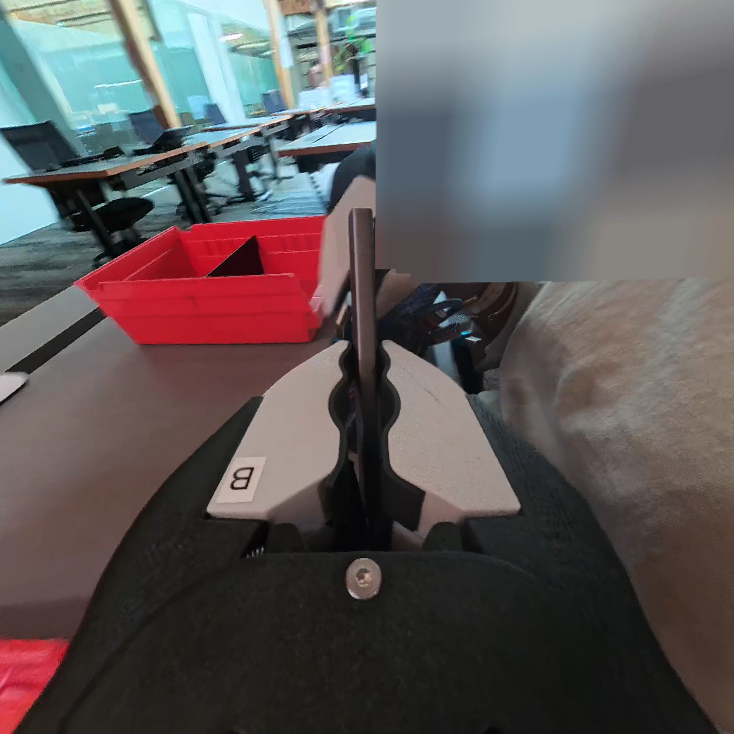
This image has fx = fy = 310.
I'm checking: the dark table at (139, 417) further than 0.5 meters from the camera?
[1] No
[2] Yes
[1]

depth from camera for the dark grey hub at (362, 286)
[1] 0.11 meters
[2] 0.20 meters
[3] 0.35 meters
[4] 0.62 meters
[1]

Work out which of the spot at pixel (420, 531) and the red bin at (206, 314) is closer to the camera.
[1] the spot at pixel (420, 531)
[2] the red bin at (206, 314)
[1]

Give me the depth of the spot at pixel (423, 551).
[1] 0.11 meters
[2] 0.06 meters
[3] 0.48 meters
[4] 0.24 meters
[2]

